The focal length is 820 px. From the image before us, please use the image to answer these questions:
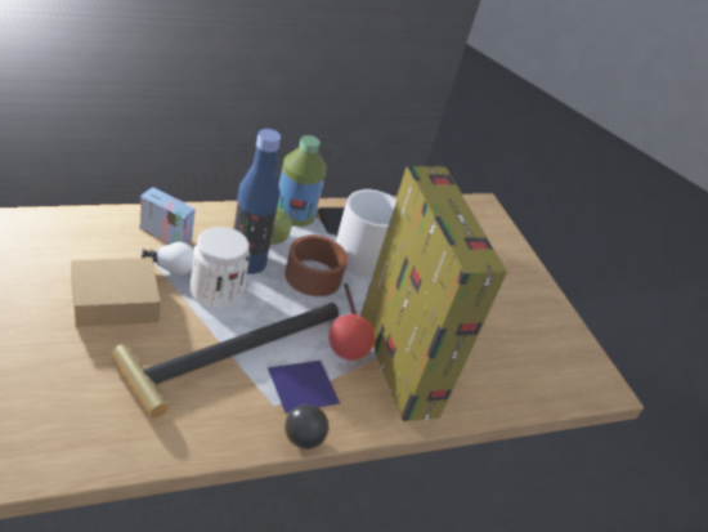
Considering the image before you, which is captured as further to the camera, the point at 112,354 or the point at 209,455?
the point at 112,354

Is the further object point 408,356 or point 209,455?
point 408,356

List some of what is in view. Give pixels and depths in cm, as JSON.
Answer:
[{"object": "box", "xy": [115, 291], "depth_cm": 111.4}, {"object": "jar", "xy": [219, 267], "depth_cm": 113.6}]

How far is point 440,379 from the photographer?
1.06m

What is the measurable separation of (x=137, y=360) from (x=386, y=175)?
0.92m

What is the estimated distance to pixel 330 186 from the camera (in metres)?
1.80

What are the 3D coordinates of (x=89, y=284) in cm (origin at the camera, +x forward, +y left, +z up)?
(111.5, 36.1, -2.4)

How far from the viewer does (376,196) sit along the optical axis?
132.3 cm

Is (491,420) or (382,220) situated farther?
(382,220)

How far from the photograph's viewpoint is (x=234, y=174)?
1.70m

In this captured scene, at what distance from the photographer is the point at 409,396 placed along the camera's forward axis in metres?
1.08

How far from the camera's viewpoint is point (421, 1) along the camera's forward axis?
1.57 metres

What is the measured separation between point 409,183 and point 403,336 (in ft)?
0.66

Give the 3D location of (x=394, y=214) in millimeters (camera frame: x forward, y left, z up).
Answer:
(1115, -55, 69)

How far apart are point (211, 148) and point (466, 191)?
1.35 m

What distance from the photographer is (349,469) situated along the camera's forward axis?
1.83 metres

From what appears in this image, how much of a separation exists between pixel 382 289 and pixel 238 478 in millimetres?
332

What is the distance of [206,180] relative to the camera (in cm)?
168.3
